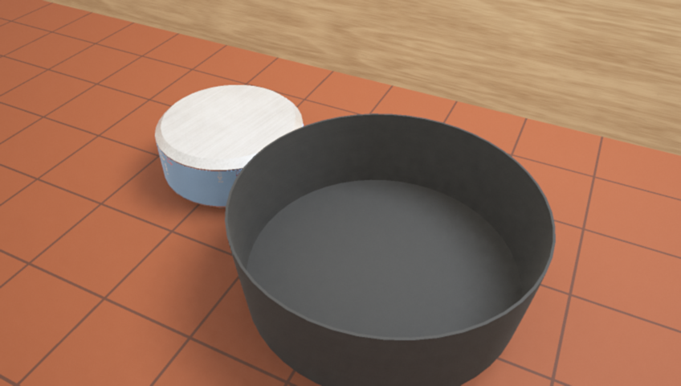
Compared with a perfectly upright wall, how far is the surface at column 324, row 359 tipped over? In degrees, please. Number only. 5
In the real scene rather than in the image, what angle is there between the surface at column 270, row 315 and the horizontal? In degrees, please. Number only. 86
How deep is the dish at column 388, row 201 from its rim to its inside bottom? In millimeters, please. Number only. 43
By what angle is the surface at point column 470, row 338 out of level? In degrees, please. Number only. 86
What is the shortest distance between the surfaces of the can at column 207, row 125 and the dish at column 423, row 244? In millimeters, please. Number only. 8
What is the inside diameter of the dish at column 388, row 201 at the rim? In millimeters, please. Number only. 142
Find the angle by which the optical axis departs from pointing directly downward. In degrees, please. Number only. 49
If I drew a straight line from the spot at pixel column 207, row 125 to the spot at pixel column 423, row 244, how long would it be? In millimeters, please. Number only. 139
